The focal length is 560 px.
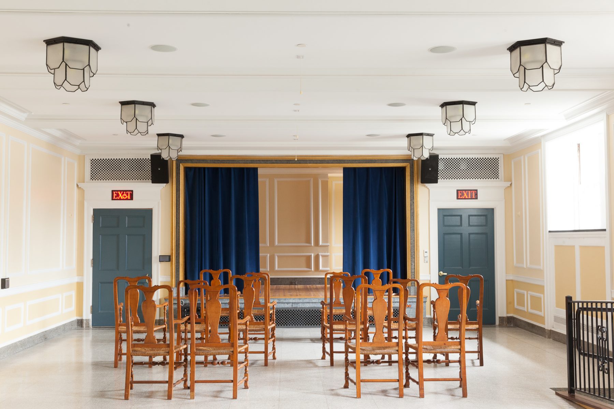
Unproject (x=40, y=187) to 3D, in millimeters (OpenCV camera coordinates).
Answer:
(-3697, -234, 7754)

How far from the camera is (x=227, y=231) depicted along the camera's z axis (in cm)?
957

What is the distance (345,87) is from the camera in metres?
5.43

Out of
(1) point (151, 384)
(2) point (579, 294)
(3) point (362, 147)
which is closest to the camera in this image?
(1) point (151, 384)

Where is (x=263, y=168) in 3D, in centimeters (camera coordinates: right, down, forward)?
(-89, -73, 1148)

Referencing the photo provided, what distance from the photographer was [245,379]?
17.3 ft

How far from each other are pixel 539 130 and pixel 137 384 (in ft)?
20.1

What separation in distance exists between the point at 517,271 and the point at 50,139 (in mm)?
7457

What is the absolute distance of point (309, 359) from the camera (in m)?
6.57

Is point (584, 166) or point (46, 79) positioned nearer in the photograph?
point (46, 79)

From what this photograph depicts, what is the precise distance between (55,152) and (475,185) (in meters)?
6.64

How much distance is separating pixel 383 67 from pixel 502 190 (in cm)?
518

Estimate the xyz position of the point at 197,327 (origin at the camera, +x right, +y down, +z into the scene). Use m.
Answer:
(-1.27, 1.42, 6.45)

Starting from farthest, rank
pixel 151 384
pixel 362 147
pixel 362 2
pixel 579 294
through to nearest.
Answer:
pixel 362 147
pixel 579 294
pixel 151 384
pixel 362 2

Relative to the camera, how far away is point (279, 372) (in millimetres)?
5934

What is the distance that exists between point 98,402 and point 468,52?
169 inches

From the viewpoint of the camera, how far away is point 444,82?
528 centimetres

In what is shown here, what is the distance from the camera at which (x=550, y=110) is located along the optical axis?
6.66 m

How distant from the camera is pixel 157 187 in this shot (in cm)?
930

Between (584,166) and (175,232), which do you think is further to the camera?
(175,232)

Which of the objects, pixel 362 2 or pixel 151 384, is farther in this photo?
pixel 151 384

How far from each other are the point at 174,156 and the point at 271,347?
309cm

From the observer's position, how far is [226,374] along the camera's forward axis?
580 centimetres
